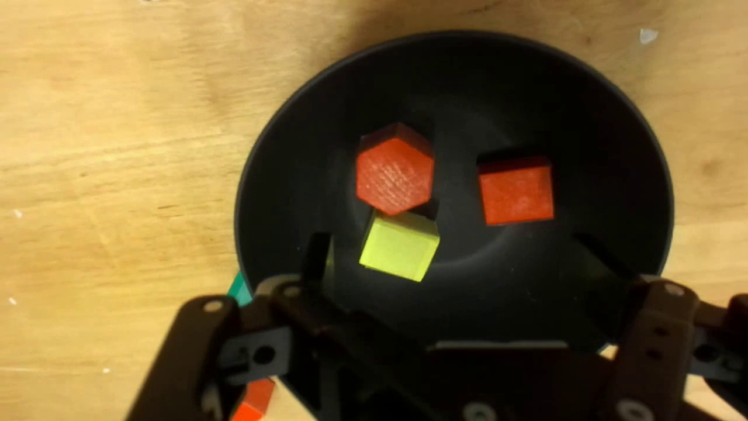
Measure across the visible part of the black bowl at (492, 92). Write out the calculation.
Physical size ≈ 15.9 cm
Edges: (242, 176), (672, 197)
Apparent size = √((672 - 242)² + (197 - 176)²) = 431 px
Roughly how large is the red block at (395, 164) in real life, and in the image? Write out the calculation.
Physical size ≈ 4.2 cm
Edges: (395, 123), (395, 214)
Apparent size = 214 - 123 = 91 px
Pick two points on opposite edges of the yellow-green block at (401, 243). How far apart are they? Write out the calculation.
Physical size ≈ 3.4 cm
Edges: (367, 233), (434, 253)
Apparent size = √((434 - 367)² + (253 - 233)²) = 70 px
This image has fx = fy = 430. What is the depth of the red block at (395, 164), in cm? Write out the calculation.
Distance = focal length × physical size / apparent size = 430 × 4.2 / 91 = 19.8 cm
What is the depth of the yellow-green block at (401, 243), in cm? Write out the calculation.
Distance = focal length × physical size / apparent size = 430 × 3.4 / 70 = 20.9 cm
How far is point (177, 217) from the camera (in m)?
0.251
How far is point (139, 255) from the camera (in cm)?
26.5
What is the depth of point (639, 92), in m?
0.203
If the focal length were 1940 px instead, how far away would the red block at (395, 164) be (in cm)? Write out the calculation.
Distance = focal length × physical size / apparent size = 1940 × 4.2 / 91 = 89.5 cm
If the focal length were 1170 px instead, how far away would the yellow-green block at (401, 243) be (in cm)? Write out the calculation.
Distance = focal length × physical size / apparent size = 1170 × 3.4 / 70 = 56.8 cm
